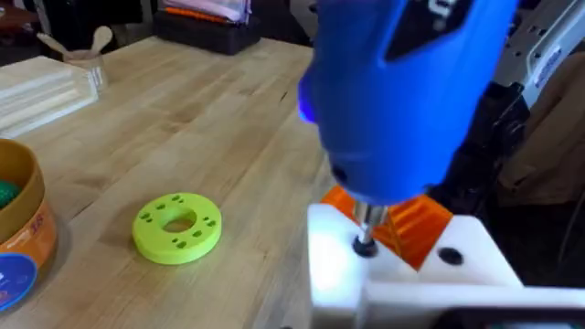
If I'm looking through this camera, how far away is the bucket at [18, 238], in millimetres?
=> About 252mm from the camera.
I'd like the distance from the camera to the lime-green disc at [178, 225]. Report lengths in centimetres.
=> It's roughly 36.1cm from the lens.
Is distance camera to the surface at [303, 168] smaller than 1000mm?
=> yes
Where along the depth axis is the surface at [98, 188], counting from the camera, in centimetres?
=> 40.2cm.
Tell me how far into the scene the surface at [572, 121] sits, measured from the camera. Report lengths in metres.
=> That's 1.011m.
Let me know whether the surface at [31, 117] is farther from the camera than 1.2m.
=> no
